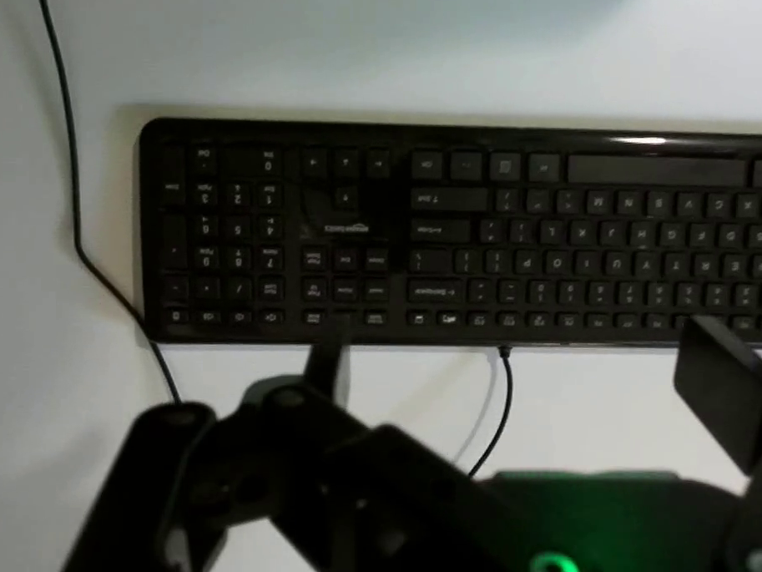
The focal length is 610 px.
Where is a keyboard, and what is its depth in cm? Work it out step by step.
Position in the image: (428, 235)
Endpoints: (499, 344), (505, 127)
Apparent span = √((505 − 499)² + (344 − 127)²) = 217 px
Real span ≈ 13.5 cm
Depth = focal length × real span ÷ apparent span = 610 × 13.5 ÷ 217 = 37.9 cm
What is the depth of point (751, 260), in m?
0.39
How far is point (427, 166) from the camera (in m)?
0.37
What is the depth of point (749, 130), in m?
0.39
